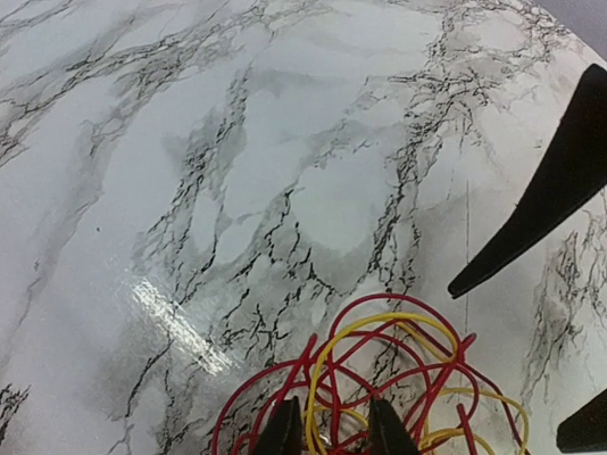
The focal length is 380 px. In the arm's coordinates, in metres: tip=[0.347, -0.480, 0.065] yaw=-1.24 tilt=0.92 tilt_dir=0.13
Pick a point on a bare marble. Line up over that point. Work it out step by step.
Bare marble: at (226, 135)
Spot straight below the gripper: (312, 412)
Gap right in the picture ≈ -0.041 m
Gap up in the picture ≈ 0.126 m
Picture right, in the arm's axes = (cos(yaw), sin(yaw)) = (cos(-1.24), sin(-1.24)) = (0.325, -0.946)
Picture up, in the arm's axes = (-sin(yaw), cos(yaw)) = (0.946, 0.325)
Move = gap right * picture right + gap up * picture up = -0.041 * (0.325, -0.946) + 0.126 * (0.946, 0.325) = (0.106, 0.080) m
Goal = tip + move = (0.347, -0.480) + (0.106, 0.080) = (0.453, -0.400) m
Length of the move = sqrt(0.106^2 + 0.080^2) = 0.133 m
Lined up to begin with (within 0.02 m)? 0.133 >= 0.02, so no
